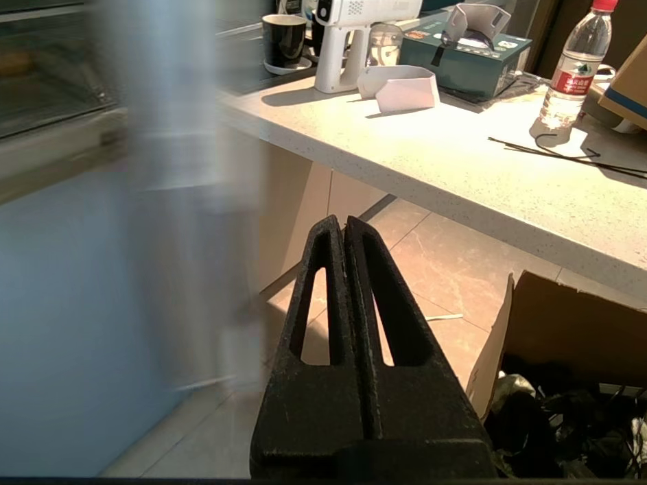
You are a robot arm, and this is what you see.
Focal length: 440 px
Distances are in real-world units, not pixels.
- how far apart point column 580, row 213 and point column 29, row 219
- approx 0.749 metres
- how far apart point column 484, row 221 and point column 613, row 311
- approx 0.699 metres
- how far apart point column 459, row 132 and point column 416, row 223
- approx 1.159 metres
- Of the two, point column 29, row 219 and point column 613, row 311, which one is farther back?
- The more distant is point column 613, row 311.
- Can you tell how far point column 582, row 105 is from the camera?
- The depth is 0.774 metres.
- Out of point column 484, row 221 and point column 416, row 223, which one is the farther away?
- Point column 416, row 223 is further.
- ok so point column 459, row 132 and point column 580, row 213, which one is further away from the camera in this shot
- The farther one is point column 459, row 132.
